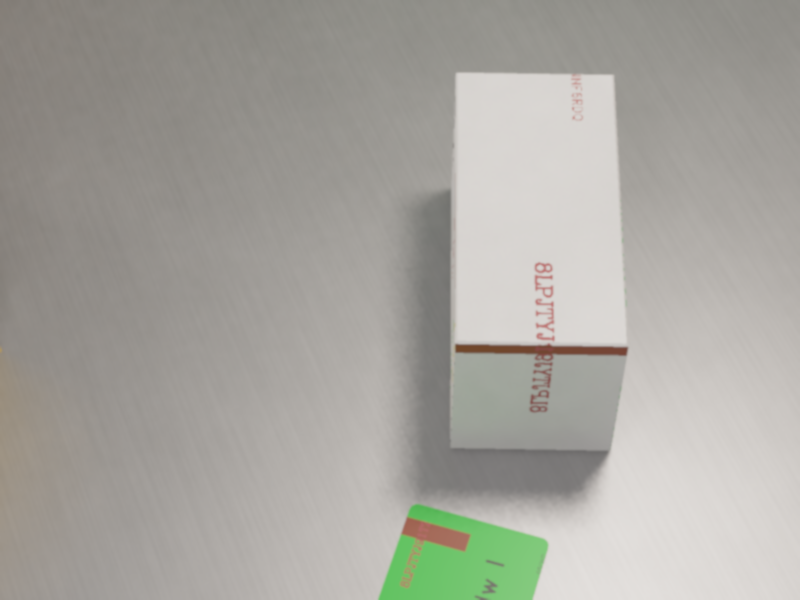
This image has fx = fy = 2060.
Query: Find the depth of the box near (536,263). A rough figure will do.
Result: About 75 centimeters from the camera.
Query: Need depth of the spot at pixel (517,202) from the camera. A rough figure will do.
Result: The spot at pixel (517,202) sits about 76 centimeters away.
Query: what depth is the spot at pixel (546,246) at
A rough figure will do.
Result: It's 75 centimeters away.
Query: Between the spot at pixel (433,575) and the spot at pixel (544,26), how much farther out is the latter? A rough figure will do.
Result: 16 centimeters.
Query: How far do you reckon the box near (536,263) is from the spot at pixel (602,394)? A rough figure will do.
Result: Roughly 5 centimeters in a straight line.
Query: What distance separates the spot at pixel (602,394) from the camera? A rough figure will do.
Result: Roughly 75 centimeters from the viewpoint.
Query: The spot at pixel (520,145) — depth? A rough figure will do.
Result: Estimated at 78 centimeters.
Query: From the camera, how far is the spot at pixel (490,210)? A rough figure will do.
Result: Approximately 76 centimeters.
